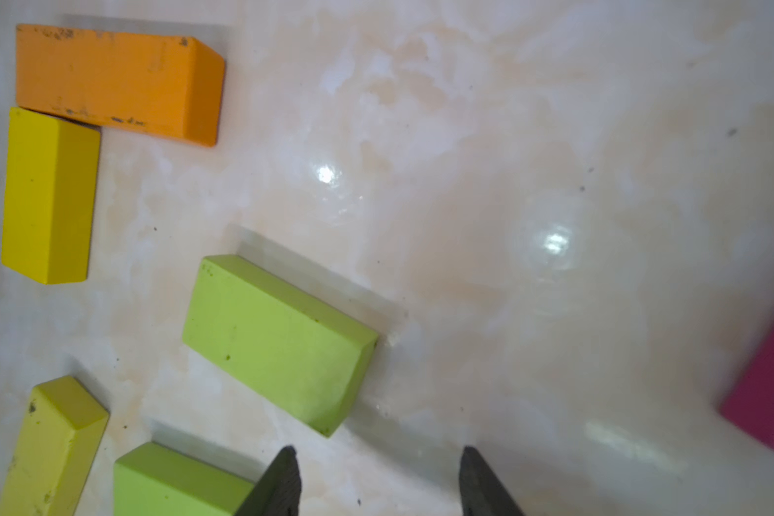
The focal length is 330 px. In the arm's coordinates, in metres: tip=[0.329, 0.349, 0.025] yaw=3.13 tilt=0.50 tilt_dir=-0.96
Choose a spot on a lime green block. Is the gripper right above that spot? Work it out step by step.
Lime green block: pixel (176, 499)
Where the gripper would land: (398, 453)
Gap right in the picture ~ -0.076 m
Gap up in the picture ~ -0.021 m
Picture right, in the arm's axes = (cos(yaw), sin(yaw)) = (cos(3.13), sin(3.13)) = (-1.000, 0.012)
Picture up, in the arm's axes = (-sin(yaw), cos(yaw)) = (-0.012, -1.000)
Move = gap right * picture right + gap up * picture up = -0.076 * (-1.000, 0.012) + (-0.021) * (-0.012, -1.000) = (0.076, 0.020) m
Goal = tip + move = (0.329, 0.349) + (0.076, 0.020) = (0.405, 0.369) m
Length of the move = sqrt(0.076**2 + 0.020**2) = 0.079 m
Lined up (within 0.02 m)? 0.079 >= 0.02, so no
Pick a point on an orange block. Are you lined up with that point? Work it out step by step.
Orange block: pixel (136, 82)
Where the gripper would land: (398, 453)
Gap right in the picture ~ -0.083 m
Gap up in the picture ~ 0.111 m
Picture right, in the arm's axes = (cos(yaw), sin(yaw)) = (cos(3.13), sin(3.13)) = (-1.000, 0.012)
Picture up, in the arm's axes = (-sin(yaw), cos(yaw)) = (-0.012, -1.000)
Move = gap right * picture right + gap up * picture up = -0.083 * (-1.000, 0.012) + 0.111 * (-0.012, -1.000) = (0.082, -0.112) m
Goal = tip + move = (0.329, 0.349) + (0.082, -0.112) = (0.411, 0.237) m
Length of the move = sqrt(0.082**2 + (-0.112)**2) = 0.139 m
Lined up (within 0.02 m)? 0.139 >= 0.02, so no
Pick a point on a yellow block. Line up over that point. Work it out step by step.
Yellow block: pixel (65, 419)
Where the gripper would land: (398, 453)
Gap right in the picture ~ -0.138 m
Gap up in the picture ~ -0.004 m
Picture right, in the arm's axes = (cos(yaw), sin(yaw)) = (cos(3.13), sin(3.13)) = (-1.000, 0.012)
Picture up, in the arm's axes = (-sin(yaw), cos(yaw)) = (-0.012, -1.000)
Move = gap right * picture right + gap up * picture up = -0.138 * (-1.000, 0.012) + (-0.004) * (-0.012, -1.000) = (0.138, 0.002) m
Goal = tip + move = (0.329, 0.349) + (0.138, 0.002) = (0.467, 0.351) m
Length of the move = sqrt(0.138**2 + 0.002**2) = 0.138 m
Lined up before the move (within 0.02 m)? 0.138 >= 0.02, so no
